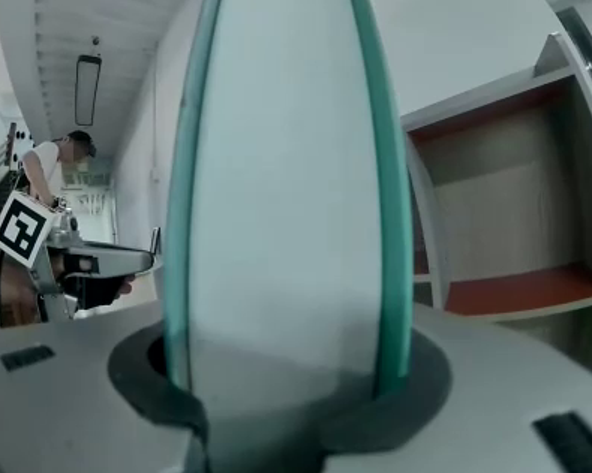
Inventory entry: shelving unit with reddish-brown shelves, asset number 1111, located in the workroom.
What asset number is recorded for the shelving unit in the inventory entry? Asset number 1111.
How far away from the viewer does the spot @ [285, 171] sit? about 6.4 cm
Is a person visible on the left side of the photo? Yes, a person is visible on the left side of the photo.
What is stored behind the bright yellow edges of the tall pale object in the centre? The edges of the tall pale object are green rather than yellow, and nothing can be seen stored behind them.
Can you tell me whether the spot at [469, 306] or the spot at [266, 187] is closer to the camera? the spot at [266, 187]
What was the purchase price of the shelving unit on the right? The purchase price of the shelving unit cannot be determined from the photo.
